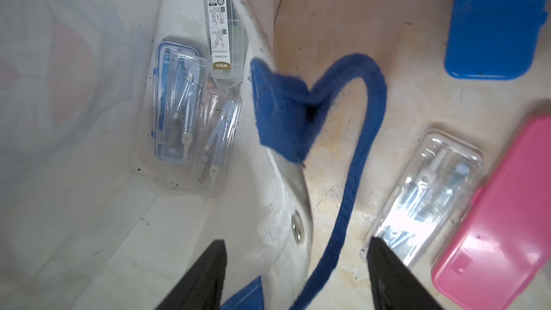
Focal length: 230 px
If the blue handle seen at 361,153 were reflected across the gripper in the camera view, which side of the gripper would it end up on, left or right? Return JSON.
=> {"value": "left"}
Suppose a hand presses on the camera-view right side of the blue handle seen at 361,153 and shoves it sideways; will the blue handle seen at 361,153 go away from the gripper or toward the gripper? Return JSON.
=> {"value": "toward the gripper"}
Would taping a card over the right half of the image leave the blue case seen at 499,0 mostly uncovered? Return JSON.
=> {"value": "no"}
